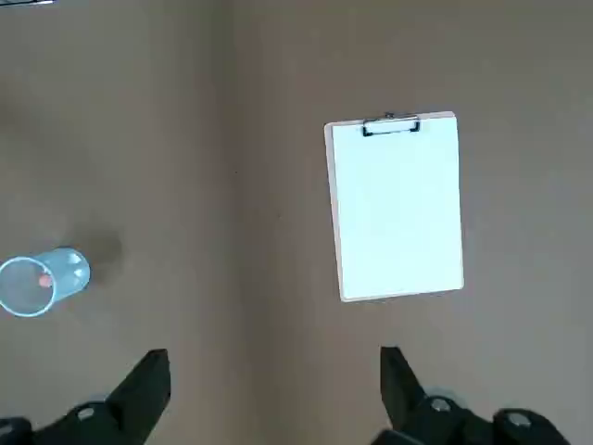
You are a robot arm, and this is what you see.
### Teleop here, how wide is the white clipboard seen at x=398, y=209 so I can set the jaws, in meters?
about 0.220 m

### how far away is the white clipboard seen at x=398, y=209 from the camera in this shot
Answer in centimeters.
about 60.9 cm

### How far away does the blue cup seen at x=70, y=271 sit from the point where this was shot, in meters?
about 0.565 m

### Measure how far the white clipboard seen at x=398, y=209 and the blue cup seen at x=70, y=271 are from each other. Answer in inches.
about 21.4 in

